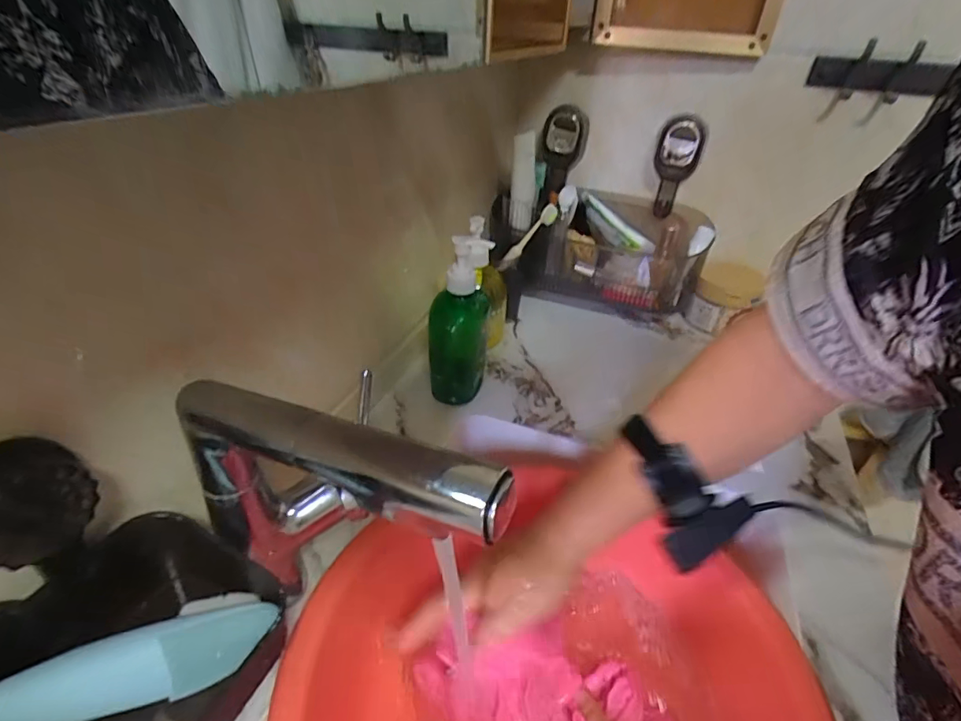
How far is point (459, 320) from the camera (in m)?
0.506
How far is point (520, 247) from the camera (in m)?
0.671
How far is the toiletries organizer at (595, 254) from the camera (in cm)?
74.2
